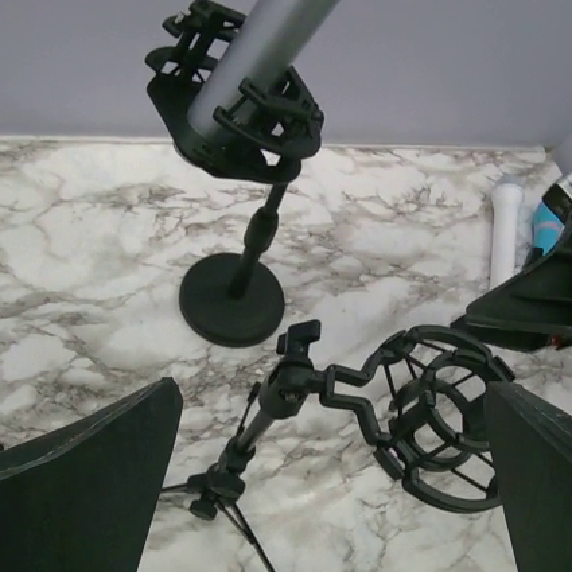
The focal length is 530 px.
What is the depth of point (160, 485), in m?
0.135
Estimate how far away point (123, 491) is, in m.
0.112
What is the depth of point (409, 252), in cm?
70.1
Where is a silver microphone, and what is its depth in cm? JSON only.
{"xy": [277, 30], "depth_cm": 27.4}
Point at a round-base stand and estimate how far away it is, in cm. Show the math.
Position in the image: (244, 322)
Opposite edges: (179, 300), (283, 300)
Size in pixels = 283 - 179 = 104 px
Actual size ≈ 10.8 cm
Distance from the camera = focal length × actual size / size in pixels = 530 × 10.8 / 104 = 55.0 cm
